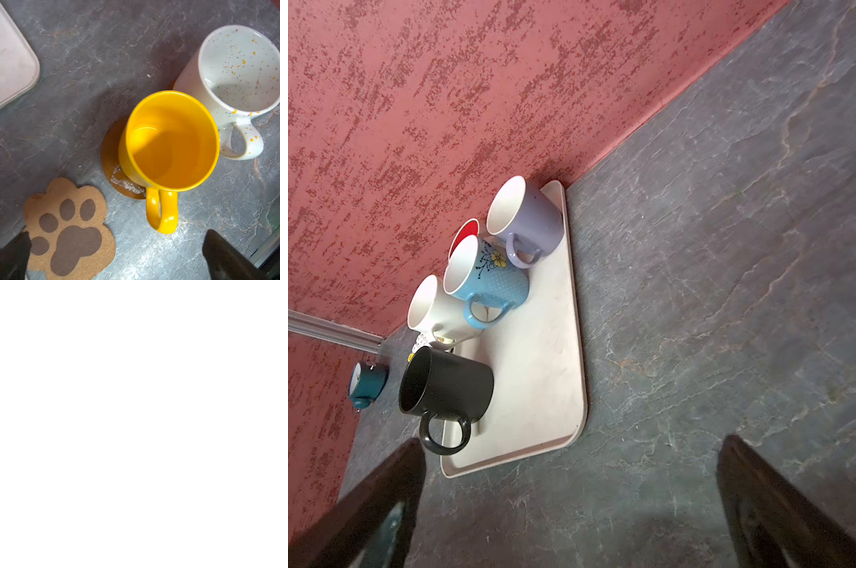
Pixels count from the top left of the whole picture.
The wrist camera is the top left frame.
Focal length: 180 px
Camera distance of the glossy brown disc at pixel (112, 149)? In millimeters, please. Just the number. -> 247
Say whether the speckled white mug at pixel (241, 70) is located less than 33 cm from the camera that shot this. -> Yes
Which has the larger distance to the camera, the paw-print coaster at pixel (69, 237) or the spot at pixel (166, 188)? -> paw-print coaster at pixel (69, 237)
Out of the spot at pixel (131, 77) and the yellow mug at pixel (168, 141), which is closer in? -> yellow mug at pixel (168, 141)
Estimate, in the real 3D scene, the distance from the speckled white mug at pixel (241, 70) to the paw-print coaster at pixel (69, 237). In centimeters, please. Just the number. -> 28.5
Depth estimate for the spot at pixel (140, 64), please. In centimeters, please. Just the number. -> 29.2
